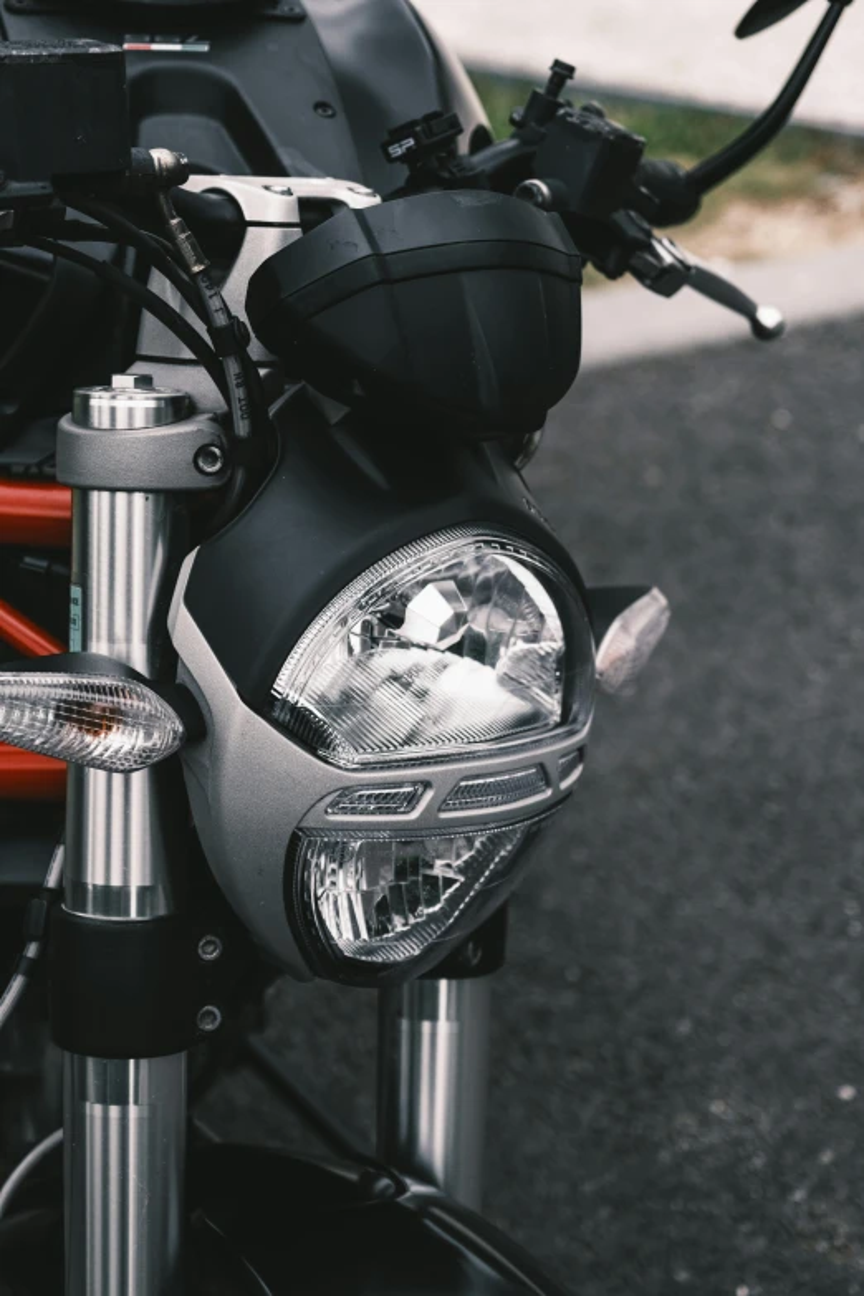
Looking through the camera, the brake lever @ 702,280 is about 1.69 m away.
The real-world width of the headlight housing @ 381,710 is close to 0.20 m.
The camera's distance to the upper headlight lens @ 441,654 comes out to 1.34 m.
